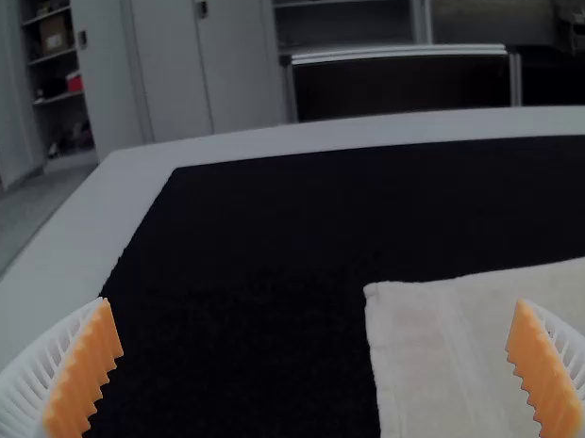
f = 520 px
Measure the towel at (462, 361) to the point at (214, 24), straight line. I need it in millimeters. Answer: roughly 3295 mm
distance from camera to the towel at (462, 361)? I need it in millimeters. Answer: roughly 376 mm
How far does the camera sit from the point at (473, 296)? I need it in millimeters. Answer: roughly 451 mm
